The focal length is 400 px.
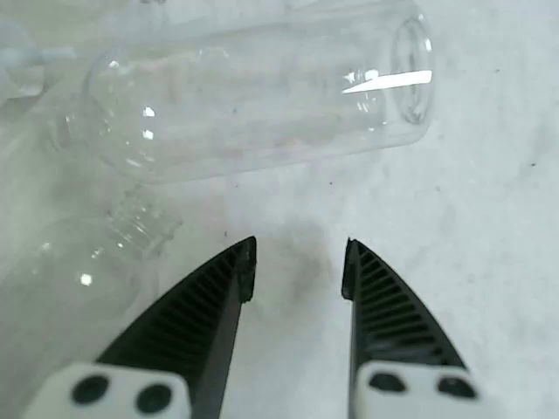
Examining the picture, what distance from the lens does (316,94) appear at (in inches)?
5.76

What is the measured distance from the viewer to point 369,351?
88 mm

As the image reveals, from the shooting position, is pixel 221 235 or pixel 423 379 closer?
pixel 423 379

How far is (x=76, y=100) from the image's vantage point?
0.145 metres

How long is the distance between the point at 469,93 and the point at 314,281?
0.091 m

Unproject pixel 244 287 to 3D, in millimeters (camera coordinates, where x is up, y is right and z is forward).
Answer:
(-26, -9, 124)

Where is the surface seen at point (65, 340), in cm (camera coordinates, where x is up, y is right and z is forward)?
(-4.8, -7.4, 14.0)

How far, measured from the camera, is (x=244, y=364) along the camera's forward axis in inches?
5.52

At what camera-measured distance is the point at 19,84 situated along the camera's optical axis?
14.5 cm

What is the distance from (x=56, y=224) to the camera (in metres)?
0.142

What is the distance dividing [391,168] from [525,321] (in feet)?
0.239

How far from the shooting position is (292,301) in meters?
0.142

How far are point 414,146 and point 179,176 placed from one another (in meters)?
0.087

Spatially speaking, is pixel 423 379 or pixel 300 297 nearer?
pixel 423 379

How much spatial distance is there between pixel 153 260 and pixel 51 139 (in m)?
0.057

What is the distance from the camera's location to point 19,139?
144 millimetres

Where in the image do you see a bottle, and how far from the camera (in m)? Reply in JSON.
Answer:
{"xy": [254, 97], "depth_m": 0.146}
